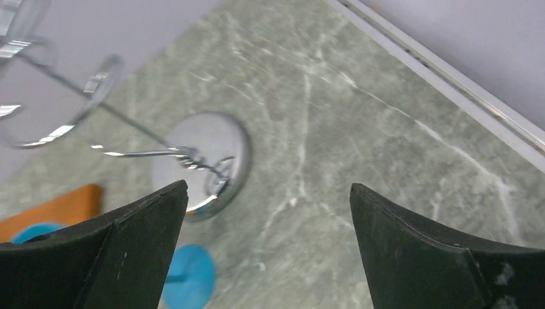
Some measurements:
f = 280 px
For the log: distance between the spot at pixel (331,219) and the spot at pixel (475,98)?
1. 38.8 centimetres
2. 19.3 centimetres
2.
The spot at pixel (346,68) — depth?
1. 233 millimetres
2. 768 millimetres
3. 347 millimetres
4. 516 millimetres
3.
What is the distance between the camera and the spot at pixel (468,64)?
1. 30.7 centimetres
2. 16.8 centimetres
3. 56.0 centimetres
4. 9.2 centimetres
1.
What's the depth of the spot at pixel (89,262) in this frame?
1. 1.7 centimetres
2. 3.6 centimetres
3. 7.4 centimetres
3.
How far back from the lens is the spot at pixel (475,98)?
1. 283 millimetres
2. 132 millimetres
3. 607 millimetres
1.
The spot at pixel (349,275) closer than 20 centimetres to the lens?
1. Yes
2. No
2.
